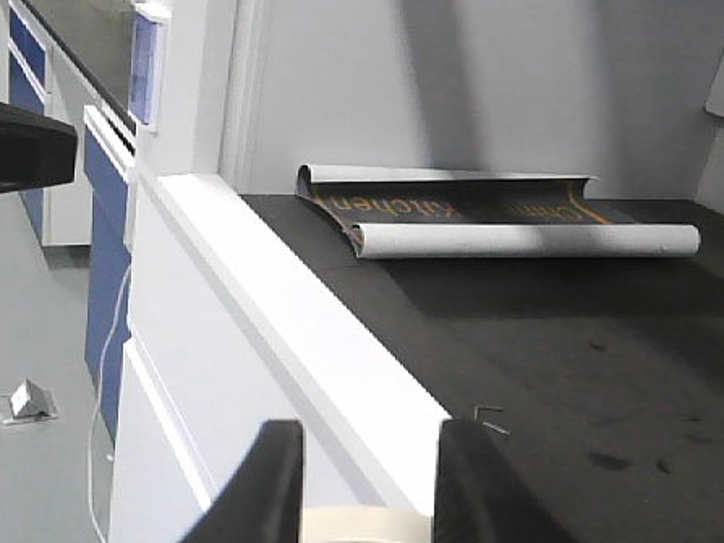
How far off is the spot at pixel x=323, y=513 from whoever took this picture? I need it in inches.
3.6 in
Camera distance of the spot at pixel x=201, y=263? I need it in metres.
0.696 m
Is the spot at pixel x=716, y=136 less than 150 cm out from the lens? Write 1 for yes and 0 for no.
1
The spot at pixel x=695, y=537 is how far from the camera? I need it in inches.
18.7 in
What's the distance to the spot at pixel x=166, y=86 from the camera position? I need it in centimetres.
78.0 cm
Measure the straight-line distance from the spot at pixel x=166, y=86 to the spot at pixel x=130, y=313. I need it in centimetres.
28.7 cm
